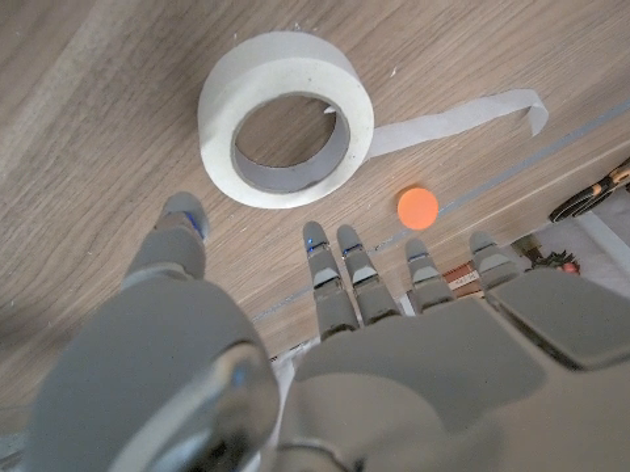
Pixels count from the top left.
Looking at this photo, what's the depth of the spot at (x=571, y=216) in cm?
51.4 cm

Estimate, in the real 3D scene, the distance from the spot at (x=571, y=216) to the spot at (x=80, y=192). (Unit: cm)
69.8 cm

Could you work out the distance between the spot at (x=580, y=85) and the spot at (x=357, y=19) in cm?
23.6 cm

closest to cam between the spot at (x=580, y=85) and the spot at (x=408, y=68)?
The spot at (x=408, y=68)

How far is it from the spot at (x=542, y=33) over to the spot at (x=408, y=68) in cm?
10.2 cm

What's the range from the camera to the spot at (x=542, y=33) in cm?
20.6 cm

What's the camera's distance to the spot at (x=11, y=150) in cm?
17.8 cm

Which one is farther, camera-wise: the spot at (x=80, y=192) or the spot at (x=357, y=19)?
The spot at (x=80, y=192)

